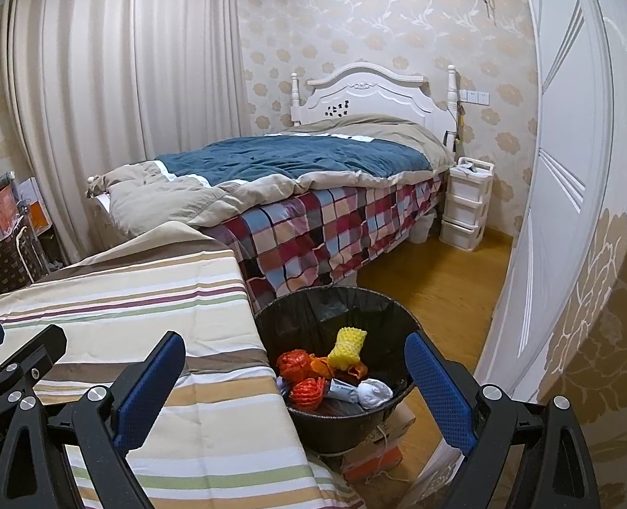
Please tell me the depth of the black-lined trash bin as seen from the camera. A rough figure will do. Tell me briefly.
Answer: Depth: 49 cm.
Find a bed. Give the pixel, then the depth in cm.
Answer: (295, 176), 81 cm
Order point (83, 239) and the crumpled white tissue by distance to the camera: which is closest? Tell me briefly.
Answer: Closer: the crumpled white tissue
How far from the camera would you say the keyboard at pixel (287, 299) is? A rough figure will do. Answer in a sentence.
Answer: No keyboard in view, so I can't say.
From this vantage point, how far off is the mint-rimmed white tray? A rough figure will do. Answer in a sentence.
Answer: No mint-rimmed white tray in view, so I can't say.
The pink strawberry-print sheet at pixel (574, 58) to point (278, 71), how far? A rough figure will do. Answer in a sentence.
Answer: I can't find the pink strawberry-print sheet in this picture.
